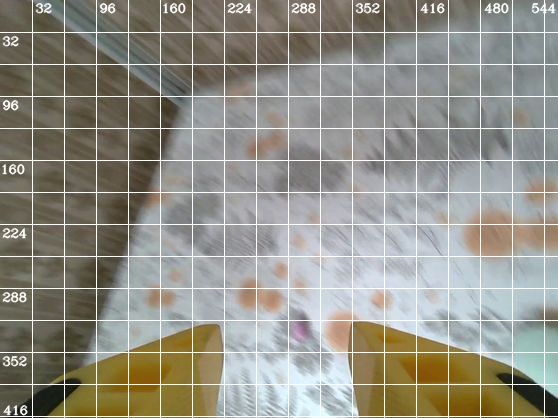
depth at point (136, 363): 0.071m
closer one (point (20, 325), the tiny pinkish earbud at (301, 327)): the tiny pinkish earbud at (301, 327)
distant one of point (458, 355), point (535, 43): point (535, 43)
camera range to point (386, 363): 0.067m
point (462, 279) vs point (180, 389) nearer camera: point (180, 389)
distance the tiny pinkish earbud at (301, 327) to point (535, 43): 0.395m
